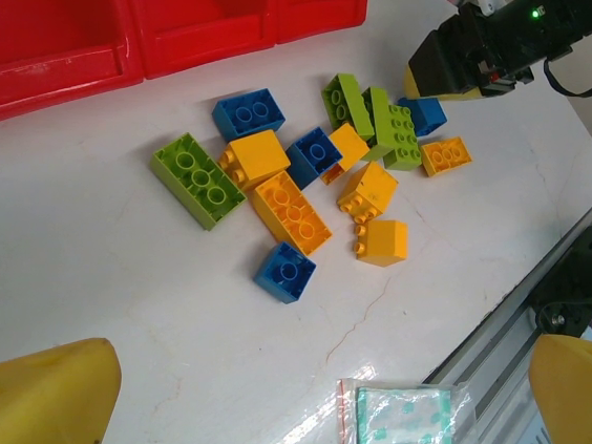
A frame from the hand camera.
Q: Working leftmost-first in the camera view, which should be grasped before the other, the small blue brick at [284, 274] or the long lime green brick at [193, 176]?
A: the long lime green brick
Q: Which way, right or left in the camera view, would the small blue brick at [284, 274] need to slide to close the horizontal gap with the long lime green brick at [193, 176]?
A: left
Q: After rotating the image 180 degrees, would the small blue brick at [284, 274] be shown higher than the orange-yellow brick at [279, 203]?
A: yes
